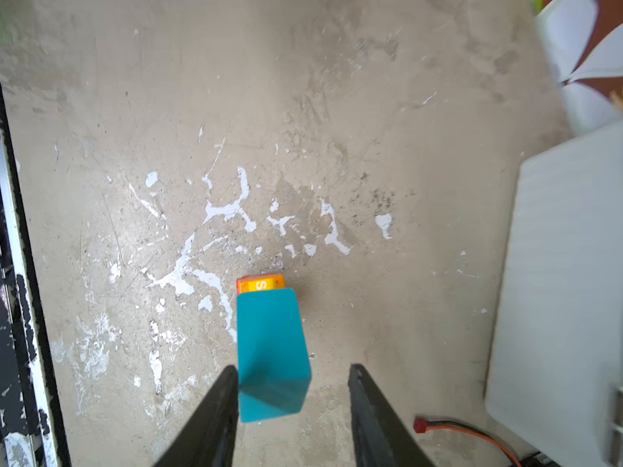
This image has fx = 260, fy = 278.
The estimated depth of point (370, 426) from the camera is 7.1 cm.
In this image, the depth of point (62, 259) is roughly 25.2 cm.
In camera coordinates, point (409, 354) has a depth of 32.2 cm.
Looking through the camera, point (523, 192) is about 35.6 cm away.
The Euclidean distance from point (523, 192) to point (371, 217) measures 20.1 cm.
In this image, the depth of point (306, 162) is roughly 31.8 cm.
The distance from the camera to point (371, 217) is 32.9 cm.
